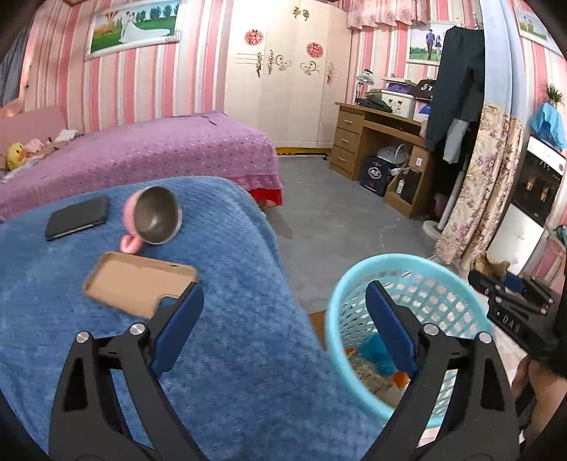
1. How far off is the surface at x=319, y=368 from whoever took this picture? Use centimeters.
Close to 16.0 centimeters.
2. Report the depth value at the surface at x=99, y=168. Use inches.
Roughly 27.4 inches.
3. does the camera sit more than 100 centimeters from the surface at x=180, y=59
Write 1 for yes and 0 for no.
1
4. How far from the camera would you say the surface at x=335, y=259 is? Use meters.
Estimated at 1.060 meters.
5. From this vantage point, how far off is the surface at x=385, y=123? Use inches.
64.1 inches from the camera.
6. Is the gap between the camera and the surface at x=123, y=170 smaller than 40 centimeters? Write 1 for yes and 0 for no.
0
